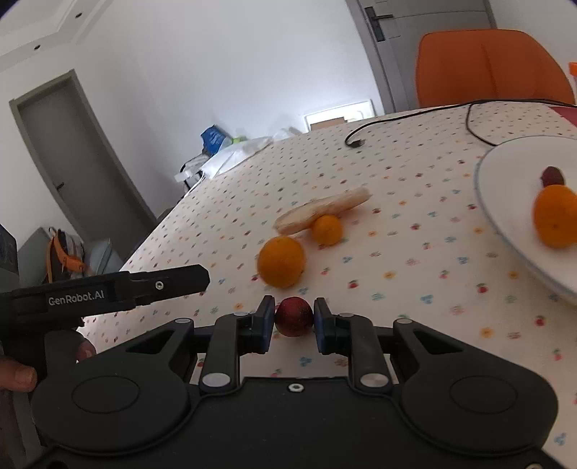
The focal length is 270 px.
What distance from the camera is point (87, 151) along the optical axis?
192.7 cm

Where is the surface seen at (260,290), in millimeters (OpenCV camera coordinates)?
(-29, 42, 213)

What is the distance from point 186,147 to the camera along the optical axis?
2.112 meters

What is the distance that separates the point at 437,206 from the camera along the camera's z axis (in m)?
0.210

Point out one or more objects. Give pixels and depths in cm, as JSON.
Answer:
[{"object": "small dark red fruit", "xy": [293, 315], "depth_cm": 12.3}, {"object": "white plate", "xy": [504, 202], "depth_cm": 14.7}]

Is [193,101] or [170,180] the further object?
[170,180]

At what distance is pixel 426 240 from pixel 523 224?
8.0 cm

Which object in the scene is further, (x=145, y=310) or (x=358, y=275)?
(x=145, y=310)

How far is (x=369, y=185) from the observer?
275 mm

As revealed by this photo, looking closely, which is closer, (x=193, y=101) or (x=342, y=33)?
(x=342, y=33)

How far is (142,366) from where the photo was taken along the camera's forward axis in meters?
0.055

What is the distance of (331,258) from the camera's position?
0.696 ft

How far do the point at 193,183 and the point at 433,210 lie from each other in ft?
7.170

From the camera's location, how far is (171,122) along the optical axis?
197.3cm

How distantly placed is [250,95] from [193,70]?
1.693 feet

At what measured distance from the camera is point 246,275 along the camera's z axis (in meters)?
0.236

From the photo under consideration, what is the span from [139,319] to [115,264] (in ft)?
4.573

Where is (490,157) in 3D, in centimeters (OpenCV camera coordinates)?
(15.8, -6.6, 17.0)
